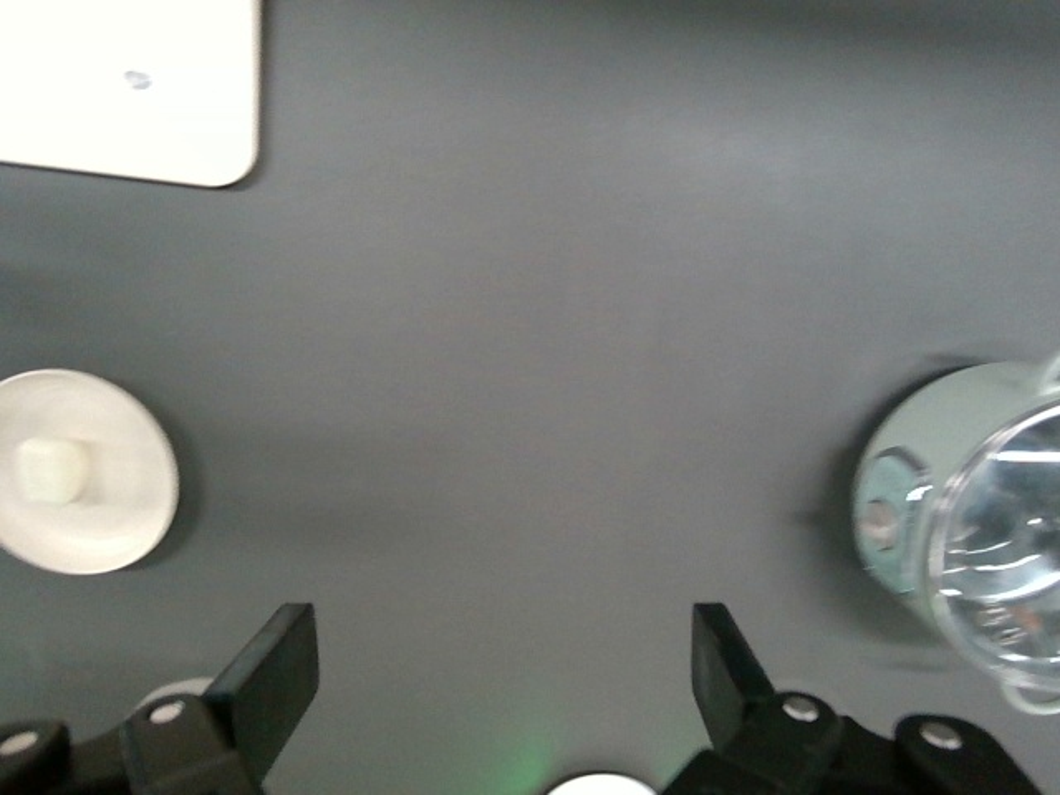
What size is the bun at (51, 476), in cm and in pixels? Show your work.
True span ~ 5.8 cm
Edges: (50, 503), (54, 439)
Apparent span = sqrt((54 - 50)**2 + (503 - 439)**2) = 64 px
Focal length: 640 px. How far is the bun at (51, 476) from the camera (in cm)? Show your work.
Depth = focal length * true span / apparent span = 640 * 5.8 / 64 = 58.0 cm
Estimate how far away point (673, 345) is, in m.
0.58
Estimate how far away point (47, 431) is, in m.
0.60
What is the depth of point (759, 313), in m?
0.57
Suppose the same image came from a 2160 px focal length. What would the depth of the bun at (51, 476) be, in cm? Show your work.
Depth = focal length * true span / apparent span = 2160 * 5.8 / 64 = 195.8 cm
